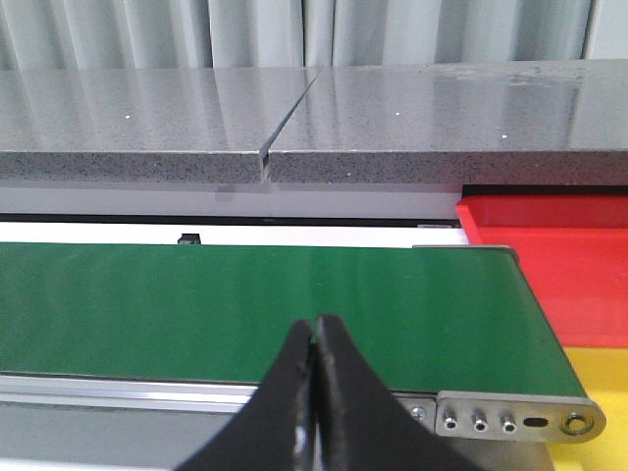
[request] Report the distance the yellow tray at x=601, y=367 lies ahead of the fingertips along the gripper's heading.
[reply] Still 18.0 centimeters.
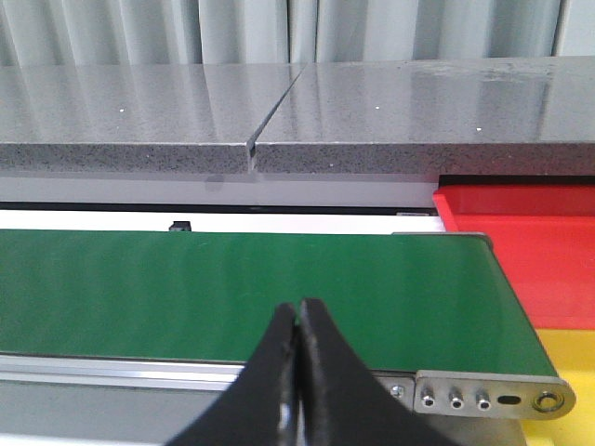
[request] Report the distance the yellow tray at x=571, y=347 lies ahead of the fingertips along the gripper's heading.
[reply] Still 18.0 centimeters.
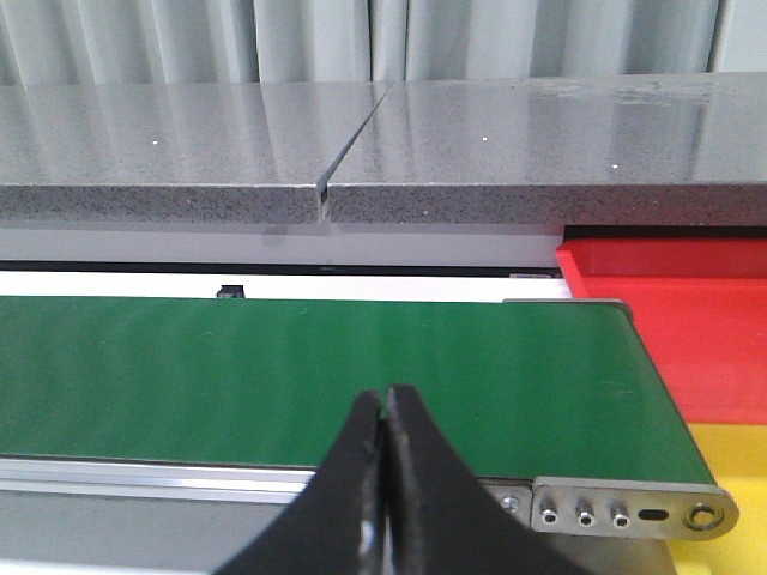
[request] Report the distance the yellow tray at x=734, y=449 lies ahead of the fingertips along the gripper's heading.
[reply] Still 18.0 centimeters.
